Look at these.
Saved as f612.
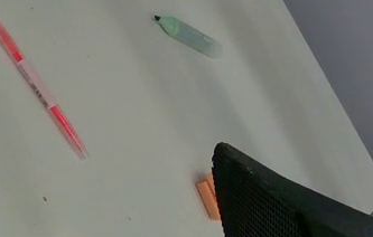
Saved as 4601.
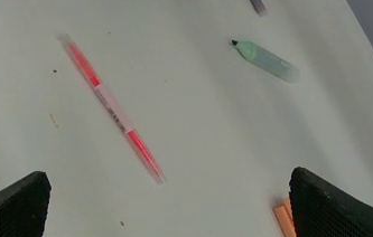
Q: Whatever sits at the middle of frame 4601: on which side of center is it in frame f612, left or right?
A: left
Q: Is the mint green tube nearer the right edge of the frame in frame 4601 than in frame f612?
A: yes
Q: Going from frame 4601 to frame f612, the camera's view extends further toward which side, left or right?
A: right
